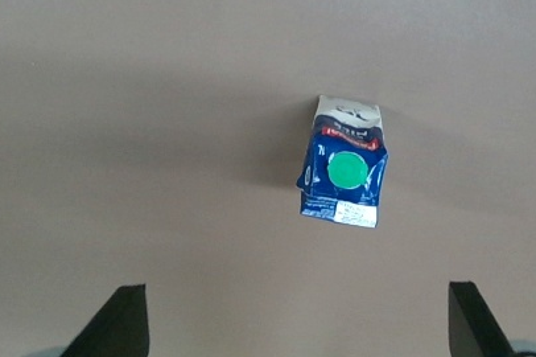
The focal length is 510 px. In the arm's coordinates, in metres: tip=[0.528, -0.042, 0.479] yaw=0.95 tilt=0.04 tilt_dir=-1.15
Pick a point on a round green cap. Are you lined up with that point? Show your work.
Round green cap: pixel (347, 168)
Going straight down, the gripper lands at: (326, 98)
Offset right in the image ≈ 0.022 m
Offset up in the image ≈ -0.036 m
Image right, in the arm's axes = (cos(yaw), sin(yaw)) = (cos(0.95), sin(0.95)) = (0.582, 0.813)
Image up, in the arm's axes = (-sin(yaw), cos(yaw)) = (-0.813, 0.582)
Move = offset right × image right + offset up × image up = 0.022 × (0.582, 0.813) + (-0.036) × (-0.813, 0.582) = (0.042, -0.003) m
Target = tip + move = (0.528, -0.042) + (0.042, -0.003) = (0.570, -0.045) m
Distance to move = √(0.042² + (-0.003)²) = 0.042 m
Lined up (within 0.02 m)? 0.042 ≥ 0.02, so no
